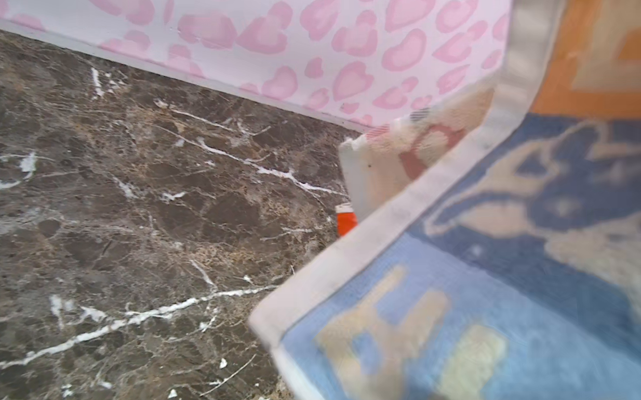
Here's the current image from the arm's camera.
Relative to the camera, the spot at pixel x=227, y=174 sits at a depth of 43.3 centimetres.
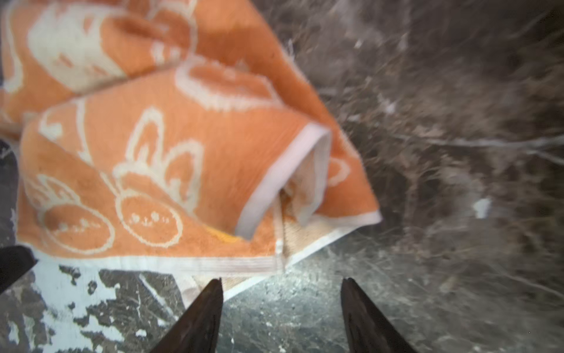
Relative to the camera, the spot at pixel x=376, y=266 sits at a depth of 12.9 centimetres.
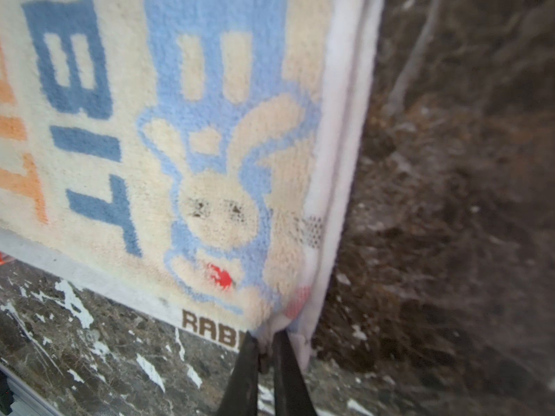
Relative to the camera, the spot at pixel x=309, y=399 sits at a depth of 6.1 centimetres.
